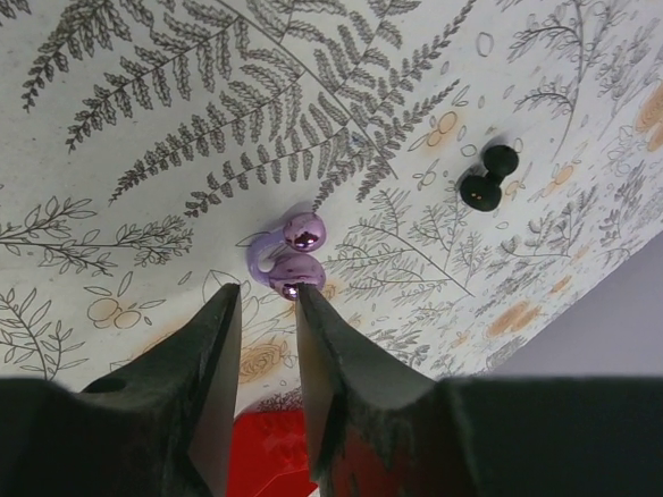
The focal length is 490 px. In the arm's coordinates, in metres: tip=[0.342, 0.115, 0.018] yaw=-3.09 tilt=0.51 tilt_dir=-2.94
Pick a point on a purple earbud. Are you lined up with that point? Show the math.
Purple earbud: pixel (296, 269)
Going straight down, the gripper lands at: (244, 259)
Gap right in the image: about 0.014 m
Gap up in the image: about -0.003 m
Image right, in the arm's axes = (cos(yaw), sin(yaw)) = (cos(-3.09), sin(-3.09)) = (-0.999, -0.052)
Image up, in the arm's axes = (-sin(yaw), cos(yaw)) = (0.052, -0.999)
Move = gap right * image right + gap up * image up = 0.014 * (-0.999, -0.052) + (-0.003) * (0.052, -0.999) = (-0.014, 0.002) m
Goal = tip + move = (0.342, 0.115) + (-0.014, 0.002) = (0.328, 0.117) m
Length of the move = sqrt((-0.014)^2 + 0.002^2) = 0.014 m
Lined up (within 0.02 m)? 0.014 < 0.02, so yes
